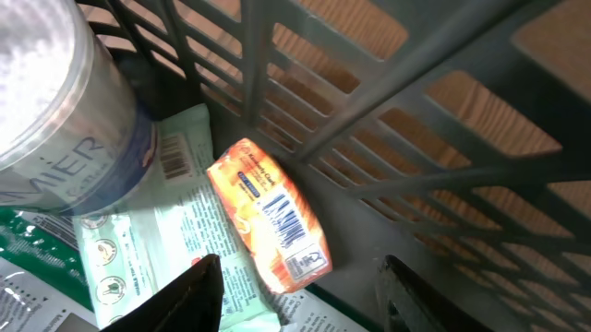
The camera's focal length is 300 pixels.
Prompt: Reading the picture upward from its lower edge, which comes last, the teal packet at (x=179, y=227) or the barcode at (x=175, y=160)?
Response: the barcode

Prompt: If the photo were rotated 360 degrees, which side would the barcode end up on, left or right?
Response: left

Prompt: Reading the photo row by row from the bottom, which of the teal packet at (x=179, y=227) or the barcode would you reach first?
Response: the teal packet

